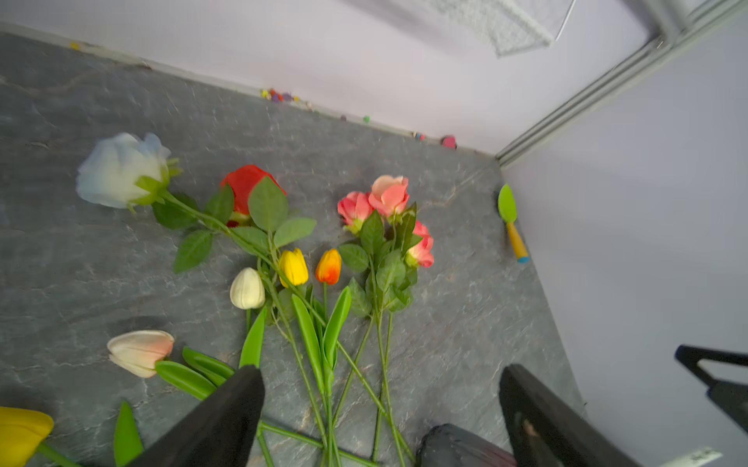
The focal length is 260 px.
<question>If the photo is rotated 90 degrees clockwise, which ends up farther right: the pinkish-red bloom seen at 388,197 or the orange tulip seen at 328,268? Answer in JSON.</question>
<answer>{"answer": "the pinkish-red bloom"}</answer>
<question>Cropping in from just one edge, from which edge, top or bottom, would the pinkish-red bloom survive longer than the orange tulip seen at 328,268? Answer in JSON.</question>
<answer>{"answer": "bottom"}</answer>
